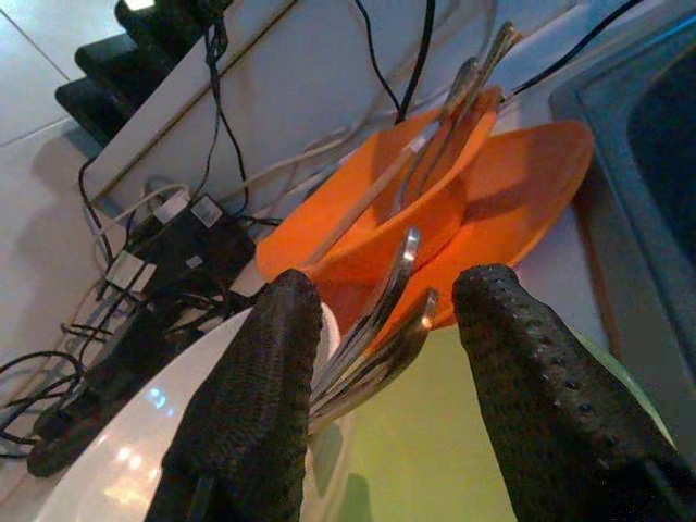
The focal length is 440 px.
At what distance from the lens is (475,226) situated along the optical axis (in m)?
0.281

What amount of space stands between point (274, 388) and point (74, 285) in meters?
0.690

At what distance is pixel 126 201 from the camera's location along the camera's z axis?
699 mm

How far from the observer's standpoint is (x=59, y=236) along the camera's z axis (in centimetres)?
64.0

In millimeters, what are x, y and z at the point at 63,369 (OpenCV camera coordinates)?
(-379, 140, 574)

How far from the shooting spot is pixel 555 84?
0.374 metres

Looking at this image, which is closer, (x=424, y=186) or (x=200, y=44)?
(x=424, y=186)

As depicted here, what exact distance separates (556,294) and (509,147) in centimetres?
15.6

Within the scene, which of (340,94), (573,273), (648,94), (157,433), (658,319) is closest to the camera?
(658,319)

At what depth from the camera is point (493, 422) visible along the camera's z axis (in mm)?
84

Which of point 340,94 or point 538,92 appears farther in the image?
point 340,94

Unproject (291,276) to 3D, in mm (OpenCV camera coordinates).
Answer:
(-13, 3, 97)

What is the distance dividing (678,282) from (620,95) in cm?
19.4

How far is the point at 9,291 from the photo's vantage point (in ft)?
1.883

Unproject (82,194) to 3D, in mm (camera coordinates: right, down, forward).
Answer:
(-415, -107, 671)

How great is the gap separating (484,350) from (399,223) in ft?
0.475

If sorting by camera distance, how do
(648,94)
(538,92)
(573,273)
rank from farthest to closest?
(538,92)
(648,94)
(573,273)

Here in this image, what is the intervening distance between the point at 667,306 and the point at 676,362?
2.7 centimetres

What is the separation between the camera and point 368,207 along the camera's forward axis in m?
0.311

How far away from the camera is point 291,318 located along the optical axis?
81 mm

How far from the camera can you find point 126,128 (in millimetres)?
593

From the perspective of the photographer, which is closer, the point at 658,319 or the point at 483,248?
the point at 658,319

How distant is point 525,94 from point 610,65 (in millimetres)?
76
